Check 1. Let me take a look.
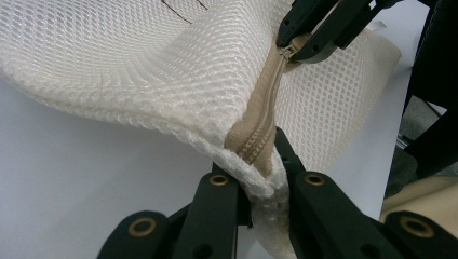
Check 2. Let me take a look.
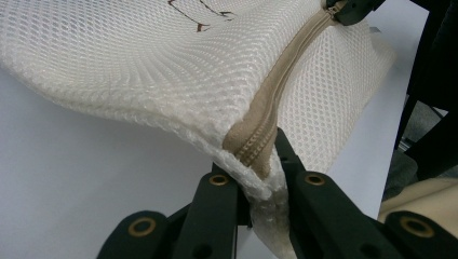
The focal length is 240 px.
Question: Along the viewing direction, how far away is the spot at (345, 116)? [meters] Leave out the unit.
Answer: 0.158

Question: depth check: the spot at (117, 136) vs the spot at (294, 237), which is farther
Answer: spot at (117, 136)

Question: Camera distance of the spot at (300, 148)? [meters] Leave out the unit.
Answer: 0.123

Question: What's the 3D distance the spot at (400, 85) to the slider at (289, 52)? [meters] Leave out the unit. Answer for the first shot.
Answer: 0.193

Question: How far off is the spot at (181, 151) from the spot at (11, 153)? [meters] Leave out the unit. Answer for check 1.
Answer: 0.081

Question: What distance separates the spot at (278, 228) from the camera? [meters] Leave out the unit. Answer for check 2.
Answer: 0.078

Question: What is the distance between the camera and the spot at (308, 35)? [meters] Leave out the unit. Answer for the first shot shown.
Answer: 0.120

